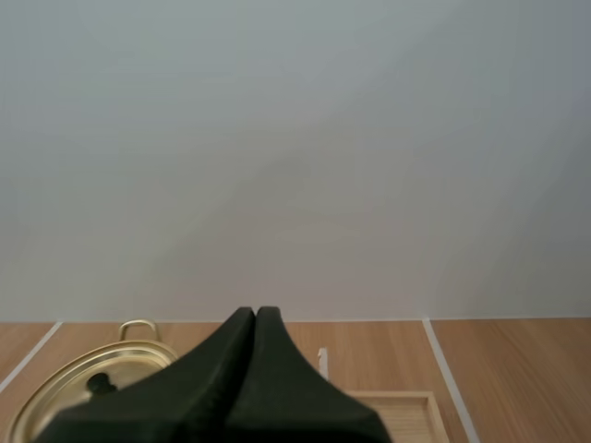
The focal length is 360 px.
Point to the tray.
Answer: (406, 401)
